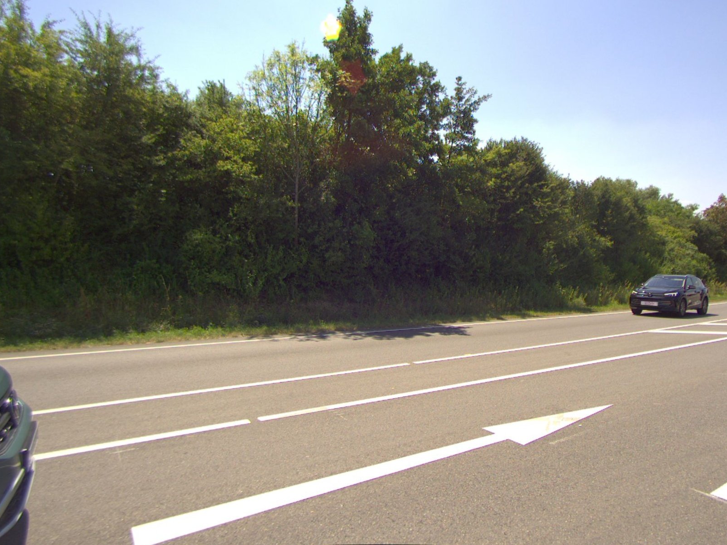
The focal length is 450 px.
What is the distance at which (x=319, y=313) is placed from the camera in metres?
14.2

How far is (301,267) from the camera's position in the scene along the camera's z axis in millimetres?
15408

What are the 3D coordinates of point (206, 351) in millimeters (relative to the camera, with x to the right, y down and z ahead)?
(-2738, 1335, 7956)

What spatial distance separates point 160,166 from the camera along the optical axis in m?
13.4

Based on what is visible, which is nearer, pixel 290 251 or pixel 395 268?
pixel 290 251

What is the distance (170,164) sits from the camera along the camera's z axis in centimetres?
1362

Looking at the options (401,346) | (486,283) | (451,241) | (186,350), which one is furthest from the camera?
(486,283)

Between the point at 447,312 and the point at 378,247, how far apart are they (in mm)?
3477

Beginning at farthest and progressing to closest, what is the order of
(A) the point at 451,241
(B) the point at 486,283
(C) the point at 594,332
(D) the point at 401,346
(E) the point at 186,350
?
(B) the point at 486,283 → (A) the point at 451,241 → (C) the point at 594,332 → (D) the point at 401,346 → (E) the point at 186,350

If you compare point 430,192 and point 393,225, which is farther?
point 430,192

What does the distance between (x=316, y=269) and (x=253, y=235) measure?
224 cm

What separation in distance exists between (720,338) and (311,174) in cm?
1312

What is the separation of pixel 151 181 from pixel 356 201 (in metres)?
6.53

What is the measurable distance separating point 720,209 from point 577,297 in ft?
127

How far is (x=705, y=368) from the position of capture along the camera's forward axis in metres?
7.02

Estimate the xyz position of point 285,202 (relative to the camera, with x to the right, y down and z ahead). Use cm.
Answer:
(-245, -212, 1418)

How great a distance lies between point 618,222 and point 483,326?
2261 cm

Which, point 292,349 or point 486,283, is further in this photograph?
point 486,283

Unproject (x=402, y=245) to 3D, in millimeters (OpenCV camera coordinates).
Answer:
(1505, -996, 17217)

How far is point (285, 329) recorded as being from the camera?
1091cm

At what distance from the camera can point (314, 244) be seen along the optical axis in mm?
15290

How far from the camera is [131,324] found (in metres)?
10.9

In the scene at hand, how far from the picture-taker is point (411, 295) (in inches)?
669
